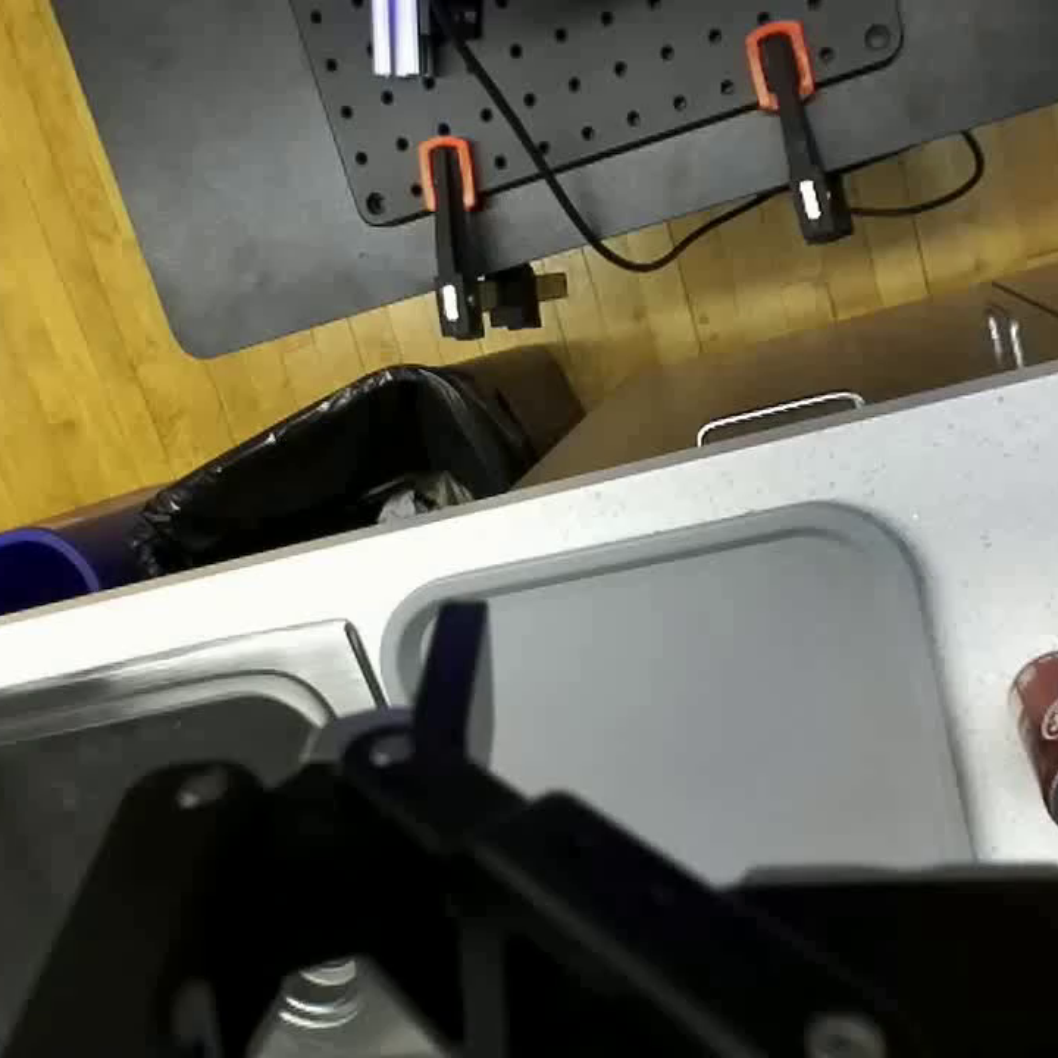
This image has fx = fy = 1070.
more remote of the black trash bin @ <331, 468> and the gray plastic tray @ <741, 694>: black trash bin
